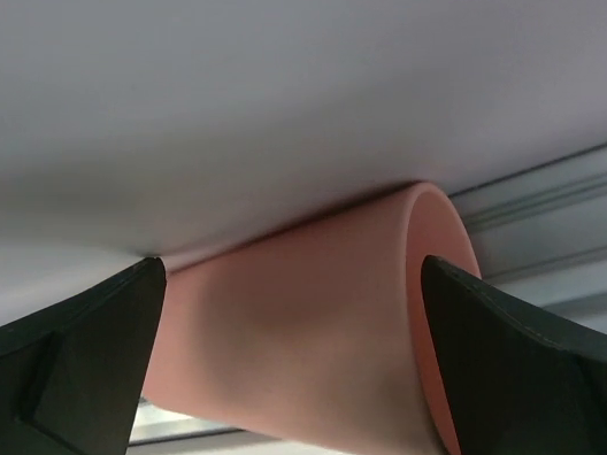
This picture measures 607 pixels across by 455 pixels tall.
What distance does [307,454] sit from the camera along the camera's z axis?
0.635 ft

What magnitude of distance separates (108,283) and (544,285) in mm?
145

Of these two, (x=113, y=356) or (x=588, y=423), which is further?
(x=113, y=356)

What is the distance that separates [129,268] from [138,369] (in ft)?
0.09

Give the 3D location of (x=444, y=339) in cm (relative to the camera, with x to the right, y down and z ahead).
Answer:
(3.9, 3.1, 12.8)

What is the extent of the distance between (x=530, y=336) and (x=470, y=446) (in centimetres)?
4.3

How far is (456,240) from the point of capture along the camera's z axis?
162mm

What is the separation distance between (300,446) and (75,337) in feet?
0.45

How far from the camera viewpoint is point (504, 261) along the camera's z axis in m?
0.17

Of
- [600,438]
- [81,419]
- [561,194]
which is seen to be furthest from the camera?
[561,194]

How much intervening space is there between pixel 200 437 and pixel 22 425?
162mm

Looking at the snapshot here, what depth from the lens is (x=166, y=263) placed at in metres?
0.15

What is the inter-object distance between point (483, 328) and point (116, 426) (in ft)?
0.30

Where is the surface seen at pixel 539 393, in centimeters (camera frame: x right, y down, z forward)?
(4.1, 2.9, 7.9)

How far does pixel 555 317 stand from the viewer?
0.10m

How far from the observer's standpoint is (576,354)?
0.234 ft

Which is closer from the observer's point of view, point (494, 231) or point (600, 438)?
point (600, 438)

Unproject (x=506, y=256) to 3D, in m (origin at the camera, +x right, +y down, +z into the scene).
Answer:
(0.076, 0.011, 0.170)

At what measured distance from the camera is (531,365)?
82mm

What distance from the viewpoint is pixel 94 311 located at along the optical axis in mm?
98

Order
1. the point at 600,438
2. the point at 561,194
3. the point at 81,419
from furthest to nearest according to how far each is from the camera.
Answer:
1. the point at 561,194
2. the point at 81,419
3. the point at 600,438

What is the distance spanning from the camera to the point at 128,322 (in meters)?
0.12
